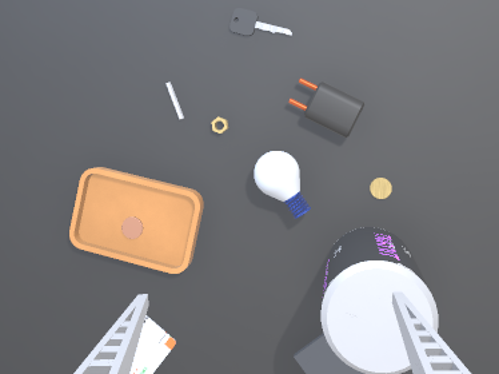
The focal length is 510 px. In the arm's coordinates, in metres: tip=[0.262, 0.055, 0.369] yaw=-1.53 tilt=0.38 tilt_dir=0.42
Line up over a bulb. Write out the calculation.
Bulb: pixel (280, 180)
Where the gripper would land: (315, 186)
Gap right in the image ≈ -0.026 m
Gap up in the image ≈ 0.009 m
Image right, in the arm's axes = (cos(yaw), sin(yaw)) = (cos(-1.53), sin(-1.53)) = (0.041, -0.999)
Image up, in the arm's axes = (-sin(yaw), cos(yaw)) = (0.999, 0.041)
Move = gap right × image right + gap up × image up = -0.026 × (0.041, -0.999) + 0.009 × (0.999, 0.041) = (0.008, 0.026) m
Goal = tip + move = (0.262, 0.055) + (0.008, 0.026) = (0.270, 0.081) m
Distance to move = √(0.008² + 0.026²) = 0.027 m
Already lined up (within 0.02 m)? 0.027 ≥ 0.02, so no
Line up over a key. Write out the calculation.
Key: pixel (251, 23)
Where the gripper would land: (315, 186)
Gap right in the image ≈ -0.054 m
Gap up in the image ≈ 0.142 m
Image right, in the arm's axes = (cos(yaw), sin(yaw)) = (cos(-1.53), sin(-1.53)) = (0.041, -0.999)
Image up, in the arm's axes = (-sin(yaw), cos(yaw)) = (0.999, 0.041)
Move = gap right × image right + gap up × image up = -0.054 × (0.041, -0.999) + 0.142 × (0.999, 0.041) = (0.140, 0.060) m
Goal = tip + move = (0.262, 0.055) + (0.140, 0.060) = (0.402, 0.115) m
Distance to move = √(0.140² + 0.060²) = 0.152 m
Already lined up (within 0.02 m)? 0.152 ≥ 0.02, so no
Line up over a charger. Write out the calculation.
Charger: pixel (331, 107)
Where the gripper would land: (315, 186)
Gap right in the image ≈ 0.015 m
Gap up in the image ≈ 0.067 m
Image right, in the arm's axes = (cos(yaw), sin(yaw)) = (cos(-1.53), sin(-1.53)) = (0.041, -0.999)
Image up, in the arm's axes = (-sin(yaw), cos(yaw)) = (0.999, 0.041)
Move = gap right × image right + gap up × image up = 0.015 × (0.041, -0.999) + 0.067 × (0.999, 0.041) = (0.068, -0.012) m
Goal = tip + move = (0.262, 0.055) + (0.068, -0.012) = (0.330, 0.043) m
Distance to move = √(0.068² + (-0.012)²) = 0.069 m
Already lined up (within 0.02 m)? 0.069 ≥ 0.02, so no
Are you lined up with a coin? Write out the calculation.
Coin: pixel (380, 187)
Where the gripper would land: (315, 186)
Gap right in the image ≈ 0.055 m
Gap up in the image ≈ 0.001 m
Image right, in the arm's axes = (cos(yaw), sin(yaw)) = (cos(-1.53), sin(-1.53)) = (0.041, -0.999)
Image up, in the arm's axes = (-sin(yaw), cos(yaw)) = (0.999, 0.041)
Move = gap right × image right + gap up × image up = 0.055 × (0.041, -0.999) + 0.001 × (0.999, 0.041) = (0.003, -0.055) m
Goal = tip + move = (0.262, 0.055) + (0.003, -0.055) = (0.265, 0.000) m
Distance to move = √(0.003² + (-0.055)²) = 0.055 m
Lined up (within 0.02 m)? 0.055 ≥ 0.02, so no
